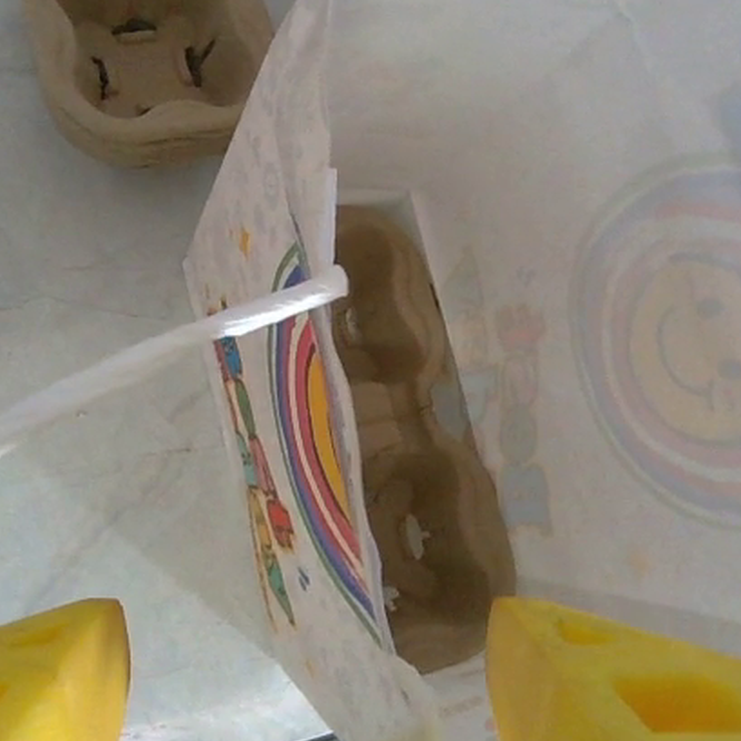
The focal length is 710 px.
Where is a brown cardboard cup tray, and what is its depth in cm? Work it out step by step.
Pixel: (412, 457)
Endpoints: (377, 209), (464, 661)
Size in pixels = sqrt((464 - 377)^2 + (661 - 209)^2) = 460 px
Real size ≈ 21.9 cm
Distance from the camera = focal length * real size / size in pixels = 710 * 21.9 / 460 = 33.8 cm
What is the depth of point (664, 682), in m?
0.070
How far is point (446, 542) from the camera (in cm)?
34.3
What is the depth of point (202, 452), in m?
0.359
